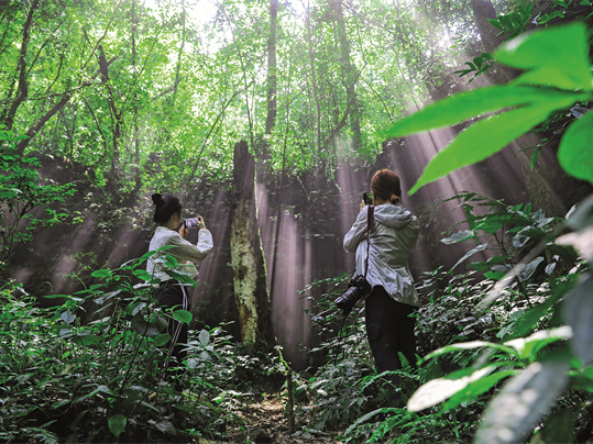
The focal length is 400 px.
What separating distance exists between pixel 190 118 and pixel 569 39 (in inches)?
549

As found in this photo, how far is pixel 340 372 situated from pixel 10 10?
965cm

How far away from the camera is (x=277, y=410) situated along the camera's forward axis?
4.75 m

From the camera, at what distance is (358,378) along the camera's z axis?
3727 millimetres

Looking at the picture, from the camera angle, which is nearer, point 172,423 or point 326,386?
point 172,423

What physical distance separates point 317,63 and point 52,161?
31.0ft

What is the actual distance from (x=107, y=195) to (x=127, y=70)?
384 cm

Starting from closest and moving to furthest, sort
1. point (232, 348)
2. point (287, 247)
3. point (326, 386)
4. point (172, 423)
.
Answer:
point (172, 423) → point (326, 386) → point (232, 348) → point (287, 247)

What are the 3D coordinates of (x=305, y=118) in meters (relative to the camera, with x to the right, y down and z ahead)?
(0.29, -3.78, 14.69)

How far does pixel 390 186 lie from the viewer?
3377mm

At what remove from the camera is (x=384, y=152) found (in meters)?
13.2

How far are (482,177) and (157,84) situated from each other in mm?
10304

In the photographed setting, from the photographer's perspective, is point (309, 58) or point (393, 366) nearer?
point (393, 366)

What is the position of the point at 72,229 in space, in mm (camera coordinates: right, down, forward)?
(-7047, 221, 12161)

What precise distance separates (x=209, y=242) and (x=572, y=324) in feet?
14.0

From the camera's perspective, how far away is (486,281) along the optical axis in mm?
3511

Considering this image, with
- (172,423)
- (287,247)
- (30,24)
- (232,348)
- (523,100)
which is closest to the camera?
(523,100)

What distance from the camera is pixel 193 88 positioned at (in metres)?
13.5

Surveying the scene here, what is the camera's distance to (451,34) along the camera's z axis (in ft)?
39.0

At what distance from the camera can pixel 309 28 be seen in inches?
553

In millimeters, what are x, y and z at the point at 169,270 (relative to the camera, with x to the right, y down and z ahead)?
(-679, 261, 2111)

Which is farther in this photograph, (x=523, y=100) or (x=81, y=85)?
(x=81, y=85)

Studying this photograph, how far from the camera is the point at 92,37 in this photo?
10.7m
